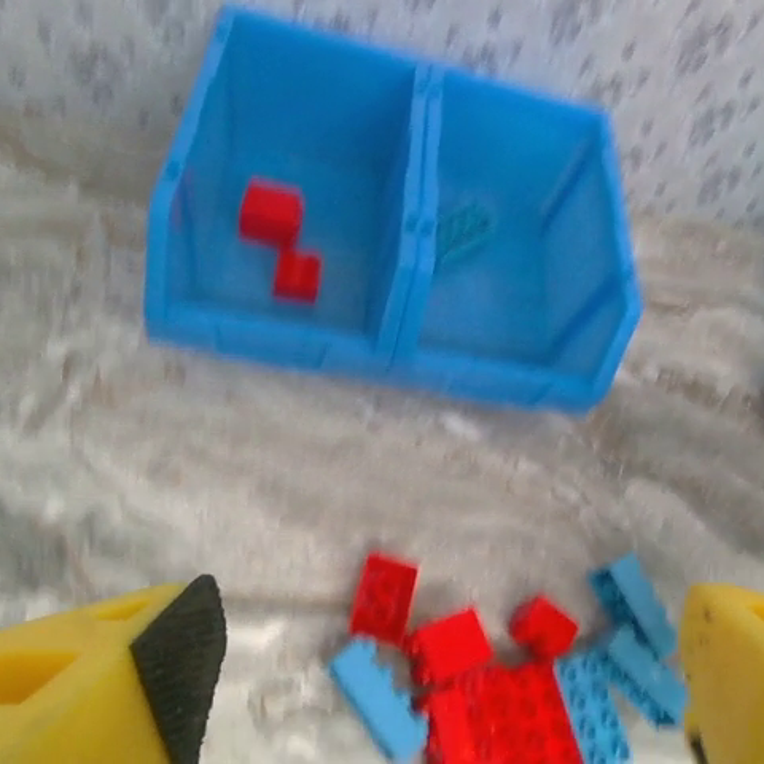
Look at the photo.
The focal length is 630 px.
**Looking down from my wrist, is the blue brick at <395, 728> off to my left? Reply YES or NO.**
YES

**What is the vertical displacement of the blue brick at <395, 728> from the gripper axis in the gripper frame?**
You need 232 mm down.

**Which is the closer one to the gripper tips, the red lego at <385, 592> or the square red plastic brick at <272, 207>?**
The red lego is nearer.

**Compute the distance along the gripper's forward axis from the finger tips to the blue brick at <395, 728>.**
146 mm.

